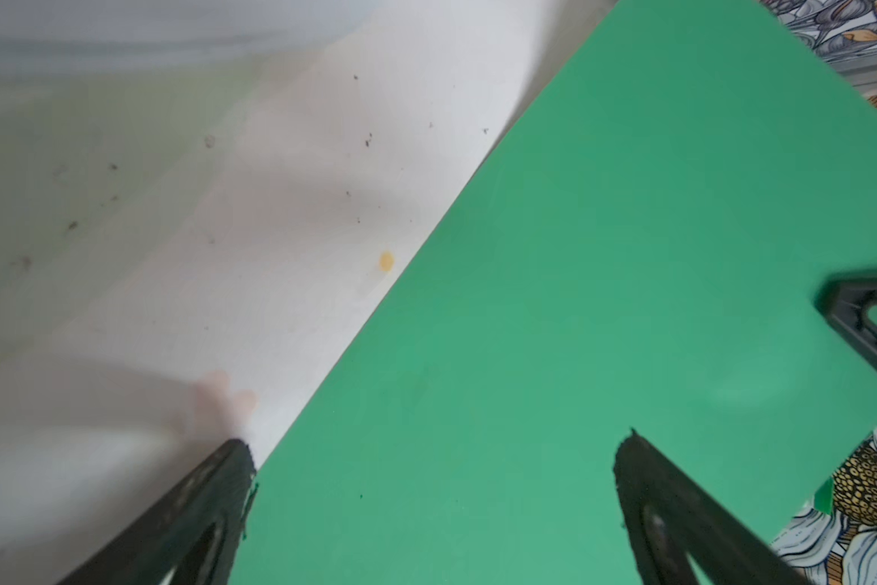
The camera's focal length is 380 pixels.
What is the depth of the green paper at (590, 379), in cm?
16.4
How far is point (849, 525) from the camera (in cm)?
51.9
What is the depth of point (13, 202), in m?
0.071
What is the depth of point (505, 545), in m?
0.144
